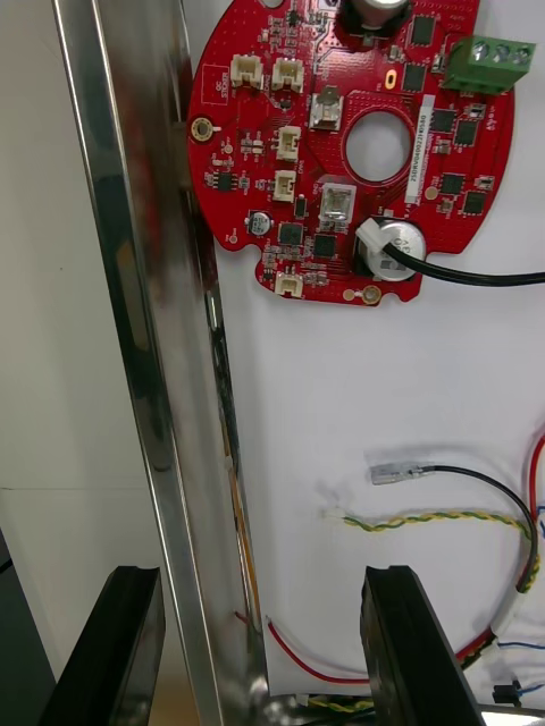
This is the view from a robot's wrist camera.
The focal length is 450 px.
What's nearer the camera in this picture, pixel (67, 564) or the red circuit board at pixel (351, 146)? Return JSON.
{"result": "red circuit board at pixel (351, 146)"}
Pixel (472, 58): less than 4 centimeters from camera? Return JSON.
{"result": false}
So how far away from us is the metal tray at pixel (126, 284) in this picture, in cm? Return JSON.
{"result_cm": 12.3}
Which is the more distant of pixel (137, 99) and pixel (338, 304)? Return JSON.
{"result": "pixel (338, 304)"}
Please tell me the depth of pixel (362, 462) as seen from the camera. (in cm) Return JSON.
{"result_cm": 16.3}
